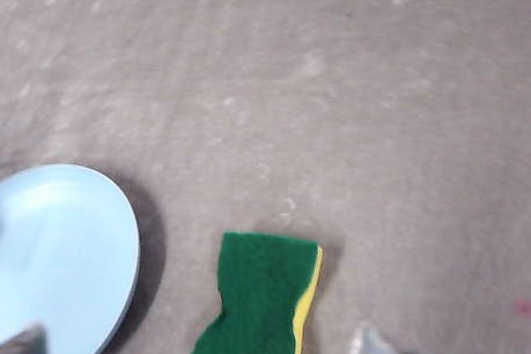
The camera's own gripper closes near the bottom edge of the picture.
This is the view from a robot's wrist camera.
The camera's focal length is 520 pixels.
I'd like the distance from the camera to the sponge.
=> about 32 cm
if the hand moves 15 cm straight ahead, does it still fall short of the plate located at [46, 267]
=> yes
How far must the arm move sideways so the gripper is aligned with the sponge?
=> right 3 cm
